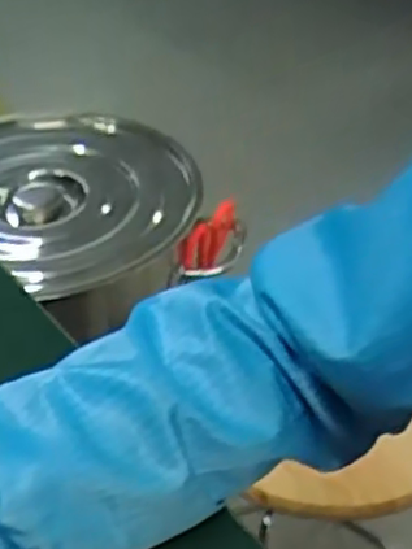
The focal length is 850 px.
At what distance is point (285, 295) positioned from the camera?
1.311 ft

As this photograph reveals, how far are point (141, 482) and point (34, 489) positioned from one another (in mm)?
50

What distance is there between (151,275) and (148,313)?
581 mm

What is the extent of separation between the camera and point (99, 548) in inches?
14.42

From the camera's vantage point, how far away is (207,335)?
41.0cm

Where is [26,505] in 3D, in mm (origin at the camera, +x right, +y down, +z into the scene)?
(-74, 95, 337)

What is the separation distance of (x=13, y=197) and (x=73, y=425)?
0.838m

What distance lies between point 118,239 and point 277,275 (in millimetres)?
617

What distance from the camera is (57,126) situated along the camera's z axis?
4.099 feet

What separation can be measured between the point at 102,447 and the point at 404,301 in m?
0.140

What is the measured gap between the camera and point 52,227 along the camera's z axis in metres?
1.062

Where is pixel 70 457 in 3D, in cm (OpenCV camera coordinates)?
(-5.7, 7.8, 35.4)

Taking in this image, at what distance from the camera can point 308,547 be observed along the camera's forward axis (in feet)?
4.179

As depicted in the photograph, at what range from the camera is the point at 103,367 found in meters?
0.388

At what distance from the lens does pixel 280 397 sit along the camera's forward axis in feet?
1.336

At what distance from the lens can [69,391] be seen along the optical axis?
379 millimetres

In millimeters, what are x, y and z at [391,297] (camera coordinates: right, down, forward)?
(75, 11, 361)
